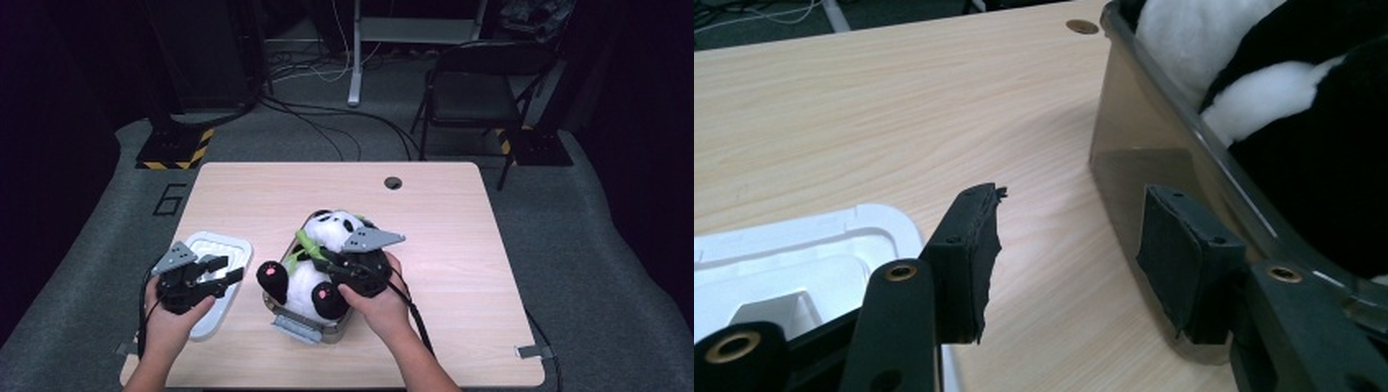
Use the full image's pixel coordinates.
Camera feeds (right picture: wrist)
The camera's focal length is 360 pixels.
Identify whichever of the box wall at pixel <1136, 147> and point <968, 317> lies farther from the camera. the box wall at pixel <1136, 147>
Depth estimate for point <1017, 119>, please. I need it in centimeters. About 35.3 cm from the camera.
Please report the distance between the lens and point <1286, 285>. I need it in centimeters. The camera is 6.3 cm from point <1286, 285>.
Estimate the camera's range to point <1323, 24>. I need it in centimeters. The camera is 13.5 cm from point <1323, 24>.
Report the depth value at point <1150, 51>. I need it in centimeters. 20.1 cm.
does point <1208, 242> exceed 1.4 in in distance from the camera Yes
